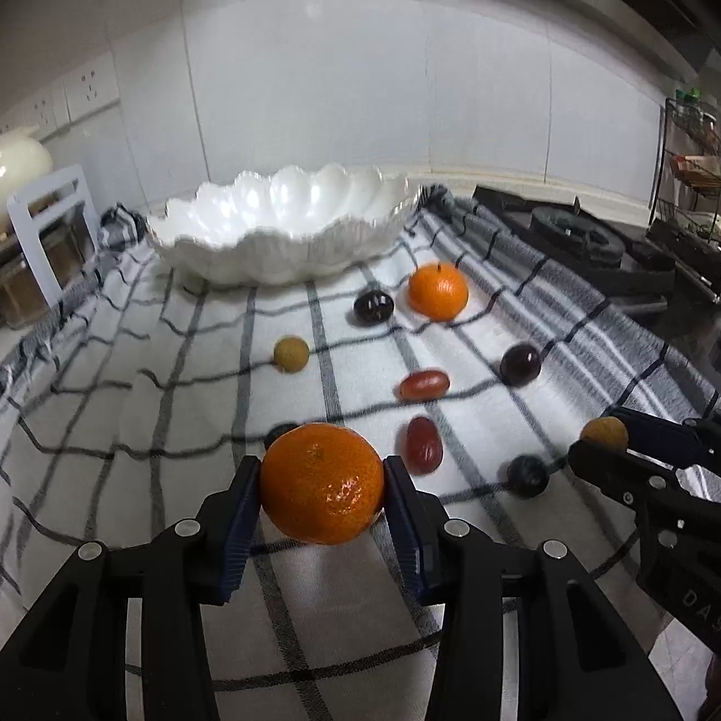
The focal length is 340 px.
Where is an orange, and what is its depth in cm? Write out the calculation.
Location: (320, 471)
Opposite edges: (260, 483), (383, 483)
Apparent size = 383 - 260 = 123 px
Real size ~ 4.0 cm
Depth = focal length * real size / apparent size = 340 * 4.0 / 123 = 11.1 cm
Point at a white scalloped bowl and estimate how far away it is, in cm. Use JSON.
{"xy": [283, 206], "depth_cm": 41.1}
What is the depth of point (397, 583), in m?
0.119
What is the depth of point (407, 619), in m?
0.107
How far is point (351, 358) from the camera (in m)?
0.218
